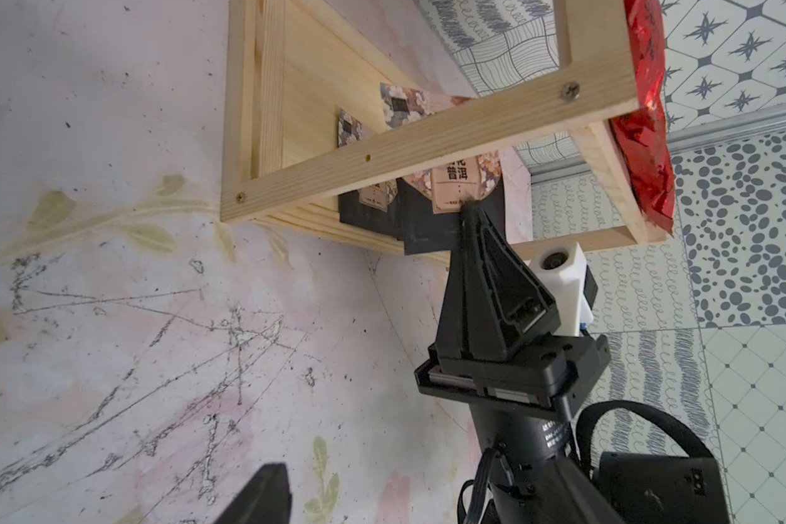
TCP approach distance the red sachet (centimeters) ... 19.5
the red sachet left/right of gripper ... right
